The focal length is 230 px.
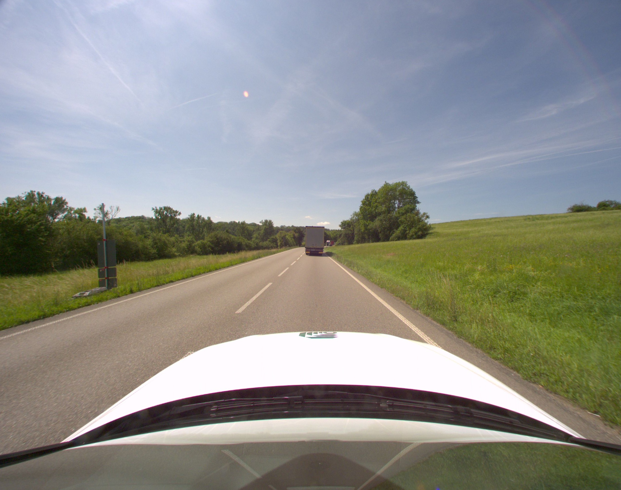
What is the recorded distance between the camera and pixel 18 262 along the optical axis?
23.7m

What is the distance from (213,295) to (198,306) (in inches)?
44.4

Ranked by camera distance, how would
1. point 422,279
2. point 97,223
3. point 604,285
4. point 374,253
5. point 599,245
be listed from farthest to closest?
point 97,223, point 374,253, point 599,245, point 422,279, point 604,285

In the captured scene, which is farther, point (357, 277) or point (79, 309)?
point (357, 277)

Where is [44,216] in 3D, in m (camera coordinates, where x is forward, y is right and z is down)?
(25.02, -29.10, -2.91)

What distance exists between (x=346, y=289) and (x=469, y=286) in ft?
12.6

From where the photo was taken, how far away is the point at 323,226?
30630 mm

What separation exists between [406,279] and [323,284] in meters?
3.65

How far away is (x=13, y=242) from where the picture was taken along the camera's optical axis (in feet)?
74.1

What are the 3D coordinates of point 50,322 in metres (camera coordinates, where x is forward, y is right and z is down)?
(4.66, -5.30, 1.56)

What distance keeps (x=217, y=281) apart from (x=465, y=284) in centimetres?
915

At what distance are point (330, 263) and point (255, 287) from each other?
10833 mm

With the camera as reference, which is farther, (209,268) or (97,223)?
(97,223)

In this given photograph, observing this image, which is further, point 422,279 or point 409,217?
point 409,217

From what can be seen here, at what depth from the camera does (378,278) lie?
9.23 m

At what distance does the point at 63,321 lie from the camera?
466cm

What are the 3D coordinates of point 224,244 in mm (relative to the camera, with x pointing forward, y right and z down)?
(73657, -28776, 227)

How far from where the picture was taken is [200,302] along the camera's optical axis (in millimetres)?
6146

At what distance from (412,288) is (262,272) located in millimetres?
7651

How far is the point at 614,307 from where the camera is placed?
4194 mm

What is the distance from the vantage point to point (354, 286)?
8.09m

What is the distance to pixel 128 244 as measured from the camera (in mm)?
36059

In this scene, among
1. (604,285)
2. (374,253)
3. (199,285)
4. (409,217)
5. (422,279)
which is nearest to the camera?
(604,285)
